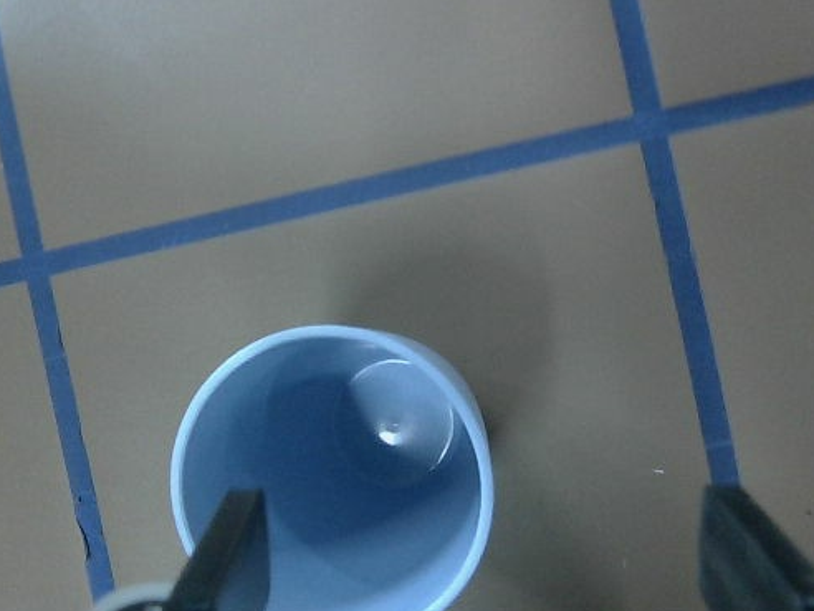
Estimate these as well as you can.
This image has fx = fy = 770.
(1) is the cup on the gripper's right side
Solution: No
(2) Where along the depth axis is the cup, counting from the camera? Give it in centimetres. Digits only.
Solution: 28.7
